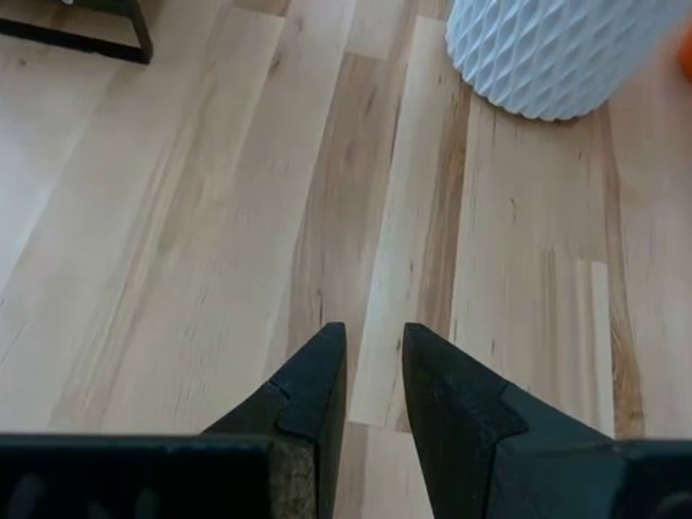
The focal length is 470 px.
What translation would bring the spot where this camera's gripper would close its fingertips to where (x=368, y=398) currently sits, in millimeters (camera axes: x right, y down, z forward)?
(3, 47, 115)

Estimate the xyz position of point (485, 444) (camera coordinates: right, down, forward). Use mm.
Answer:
(18, 24, 61)

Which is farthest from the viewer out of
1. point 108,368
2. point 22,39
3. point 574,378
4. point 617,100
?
point 617,100

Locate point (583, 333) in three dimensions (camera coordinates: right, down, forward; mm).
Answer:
(127, 40, 251)

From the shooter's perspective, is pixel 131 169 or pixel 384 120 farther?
pixel 384 120

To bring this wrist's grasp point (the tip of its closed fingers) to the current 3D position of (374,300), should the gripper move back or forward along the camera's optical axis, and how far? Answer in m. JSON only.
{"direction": "forward", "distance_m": 0.135}

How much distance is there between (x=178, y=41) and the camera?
0.299 metres

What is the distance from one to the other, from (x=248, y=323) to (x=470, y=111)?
19.5cm

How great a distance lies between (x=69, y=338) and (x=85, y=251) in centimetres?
4.5

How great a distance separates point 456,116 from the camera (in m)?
0.301

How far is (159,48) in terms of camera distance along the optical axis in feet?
0.969

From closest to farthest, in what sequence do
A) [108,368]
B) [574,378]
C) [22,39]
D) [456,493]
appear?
[456,493] < [108,368] < [574,378] < [22,39]

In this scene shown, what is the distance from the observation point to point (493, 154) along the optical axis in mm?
291

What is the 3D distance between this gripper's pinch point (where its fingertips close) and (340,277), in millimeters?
139

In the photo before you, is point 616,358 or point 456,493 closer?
point 456,493

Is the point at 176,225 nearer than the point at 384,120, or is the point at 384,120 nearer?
the point at 176,225

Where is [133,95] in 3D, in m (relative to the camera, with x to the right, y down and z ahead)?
(-0.128, -0.099, 0.278)

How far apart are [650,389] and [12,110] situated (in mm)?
385

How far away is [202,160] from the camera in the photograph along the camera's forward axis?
0.266 metres

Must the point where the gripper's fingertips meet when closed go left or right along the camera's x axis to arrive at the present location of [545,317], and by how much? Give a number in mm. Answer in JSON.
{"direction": "right", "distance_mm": 99}

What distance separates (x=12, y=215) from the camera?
24.0 cm

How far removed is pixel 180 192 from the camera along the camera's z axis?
257 millimetres

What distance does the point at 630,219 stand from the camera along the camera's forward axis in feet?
0.932

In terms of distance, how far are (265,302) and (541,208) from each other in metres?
0.171

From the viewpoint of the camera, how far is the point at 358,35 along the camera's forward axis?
1.048ft

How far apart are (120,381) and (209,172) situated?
12.0 cm

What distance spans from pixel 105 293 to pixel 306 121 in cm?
15.0
